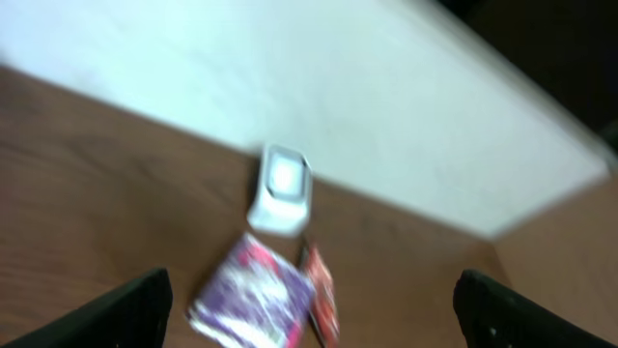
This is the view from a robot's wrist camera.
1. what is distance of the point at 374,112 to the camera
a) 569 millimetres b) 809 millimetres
a)
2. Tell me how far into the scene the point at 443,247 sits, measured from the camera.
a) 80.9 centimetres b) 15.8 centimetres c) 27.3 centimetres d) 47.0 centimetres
a)
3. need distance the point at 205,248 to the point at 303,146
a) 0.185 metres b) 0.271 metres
b)
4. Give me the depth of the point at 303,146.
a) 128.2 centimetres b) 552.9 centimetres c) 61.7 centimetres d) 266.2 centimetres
c)
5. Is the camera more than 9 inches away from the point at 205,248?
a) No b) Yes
b)
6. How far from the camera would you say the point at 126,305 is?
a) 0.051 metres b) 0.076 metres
b)
